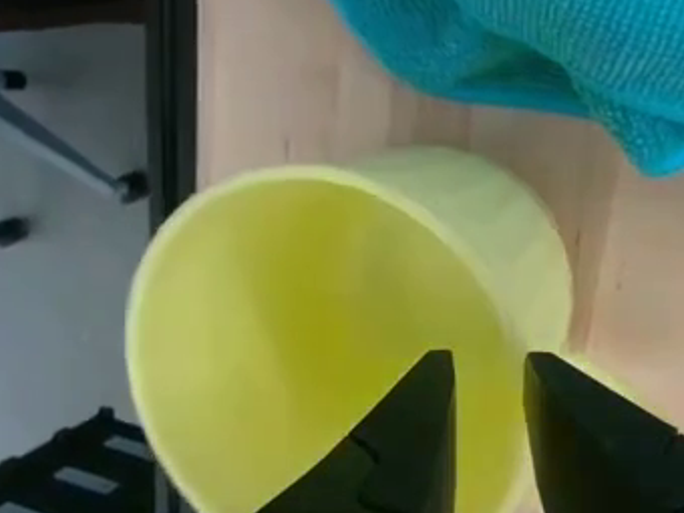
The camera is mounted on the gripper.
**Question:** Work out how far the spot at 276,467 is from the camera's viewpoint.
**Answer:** 0.163 m

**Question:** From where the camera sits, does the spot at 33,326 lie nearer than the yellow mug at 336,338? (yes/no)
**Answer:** no

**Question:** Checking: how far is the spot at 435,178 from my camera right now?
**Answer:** 0.160 m

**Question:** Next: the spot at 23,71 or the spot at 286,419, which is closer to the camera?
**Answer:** the spot at 286,419

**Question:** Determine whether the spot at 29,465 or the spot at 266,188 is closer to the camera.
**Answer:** the spot at 266,188

